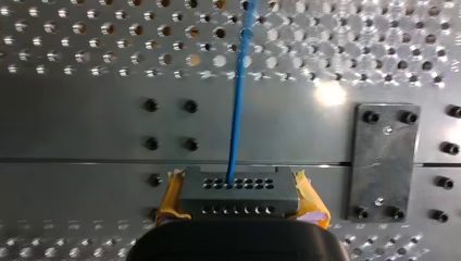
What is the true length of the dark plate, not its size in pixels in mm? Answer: 98 millimeters
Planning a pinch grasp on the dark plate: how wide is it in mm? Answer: 50 millimeters
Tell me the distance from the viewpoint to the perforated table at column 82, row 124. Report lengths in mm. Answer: 251 millimeters
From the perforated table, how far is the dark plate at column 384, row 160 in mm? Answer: 239 millimeters
